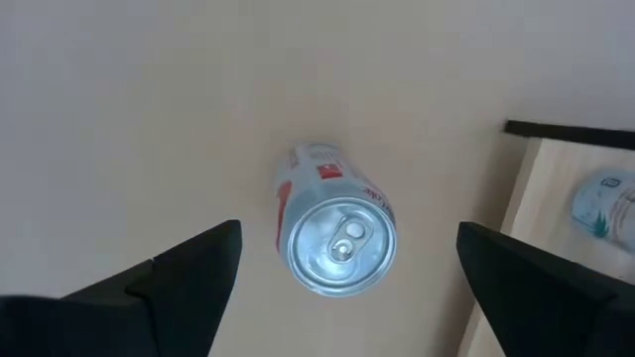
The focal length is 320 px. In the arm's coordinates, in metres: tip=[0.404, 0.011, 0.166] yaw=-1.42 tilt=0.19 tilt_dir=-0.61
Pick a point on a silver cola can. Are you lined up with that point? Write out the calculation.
Silver cola can: at (335, 241)
Spot straight below the gripper: (331, 199)
Gap right in the image ≈ 0.002 m
Gap up in the image ≈ -0.022 m
Image right, in the arm's axes = (cos(yaw), sin(yaw)) = (cos(-1.42), sin(-1.42)) = (0.150, -0.989)
Image up, in the arm's axes = (-sin(yaw), cos(yaw)) = (0.989, 0.150)
Move = gap right · image right + gap up · image up = 0.002 · (0.150, -0.989) + (-0.022) · (0.989, 0.150) = (-0.021, -0.005) m
Target = tip + move = (0.404, 0.011) + (-0.021, -0.005) = (0.383, 0.006) m
Length of the move = √((-0.021)² + (-0.005)²) = 0.022 m
Lined up (within 0.02 m)? 0.022 ≥ 0.02, so no
